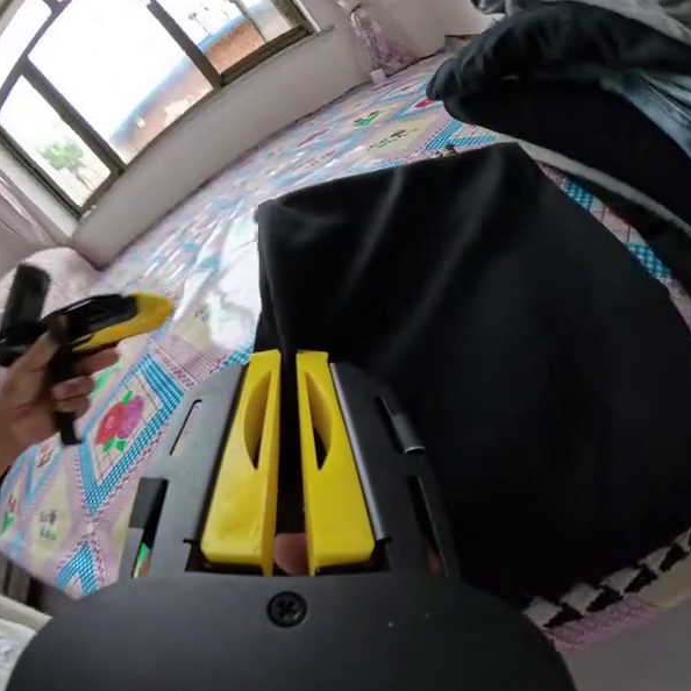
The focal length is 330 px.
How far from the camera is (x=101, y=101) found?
1.339m

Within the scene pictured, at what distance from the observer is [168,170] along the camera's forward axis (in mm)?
1612

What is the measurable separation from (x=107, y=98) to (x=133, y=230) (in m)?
0.914

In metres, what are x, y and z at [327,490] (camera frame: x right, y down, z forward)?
(-0.004, 0.032, 0.069)

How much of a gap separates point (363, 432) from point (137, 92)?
235.8cm

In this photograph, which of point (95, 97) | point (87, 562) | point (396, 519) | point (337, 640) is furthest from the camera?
point (95, 97)

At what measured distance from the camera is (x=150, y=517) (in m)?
0.058

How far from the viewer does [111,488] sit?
0.375m

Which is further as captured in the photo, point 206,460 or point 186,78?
point 186,78

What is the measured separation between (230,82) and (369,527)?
6.912 ft

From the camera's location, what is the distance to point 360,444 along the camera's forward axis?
0.266 feet

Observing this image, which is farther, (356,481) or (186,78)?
(186,78)

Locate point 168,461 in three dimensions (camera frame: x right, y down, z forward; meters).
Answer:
(-0.043, 0.029, 0.070)

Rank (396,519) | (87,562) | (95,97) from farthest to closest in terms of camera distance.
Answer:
(95,97), (87,562), (396,519)

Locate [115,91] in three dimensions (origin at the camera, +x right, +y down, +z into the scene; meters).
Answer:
(-1.322, -1.591, 1.325)

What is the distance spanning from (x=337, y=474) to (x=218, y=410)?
38 millimetres

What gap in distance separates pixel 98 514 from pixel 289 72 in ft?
6.541

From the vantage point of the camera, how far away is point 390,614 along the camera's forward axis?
0.140 ft

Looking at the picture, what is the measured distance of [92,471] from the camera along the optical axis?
16.75 inches

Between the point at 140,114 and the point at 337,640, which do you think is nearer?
the point at 337,640

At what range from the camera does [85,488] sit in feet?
1.339

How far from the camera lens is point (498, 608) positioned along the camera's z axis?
0.044 metres
